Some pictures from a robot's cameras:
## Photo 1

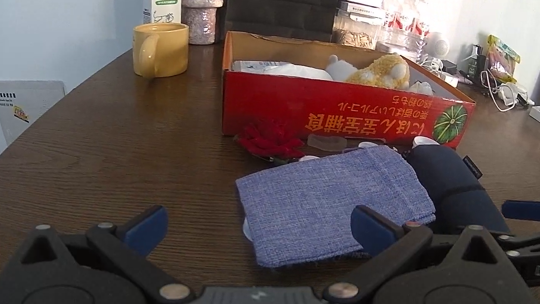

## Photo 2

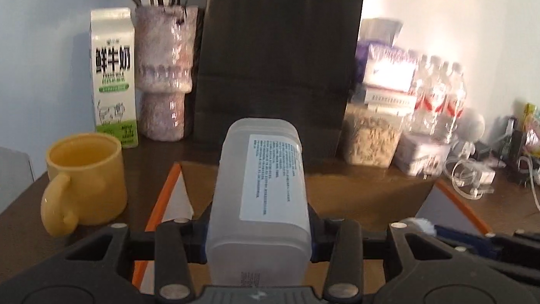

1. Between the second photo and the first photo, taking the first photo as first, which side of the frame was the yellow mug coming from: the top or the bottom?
the top
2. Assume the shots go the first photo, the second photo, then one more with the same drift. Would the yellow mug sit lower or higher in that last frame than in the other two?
lower
